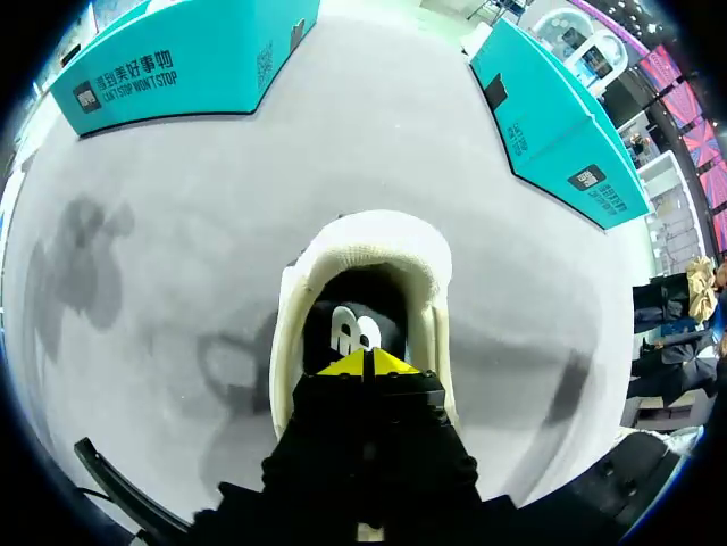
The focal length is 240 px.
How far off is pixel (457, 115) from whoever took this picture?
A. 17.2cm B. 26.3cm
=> B
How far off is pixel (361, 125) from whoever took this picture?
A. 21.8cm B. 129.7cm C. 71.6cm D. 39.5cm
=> A
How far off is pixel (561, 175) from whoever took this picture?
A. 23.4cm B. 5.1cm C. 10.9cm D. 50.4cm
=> A
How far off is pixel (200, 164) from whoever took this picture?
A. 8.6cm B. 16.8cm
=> B
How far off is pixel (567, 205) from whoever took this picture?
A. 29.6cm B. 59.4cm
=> A
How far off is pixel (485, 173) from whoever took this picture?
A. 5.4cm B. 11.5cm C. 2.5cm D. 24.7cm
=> D
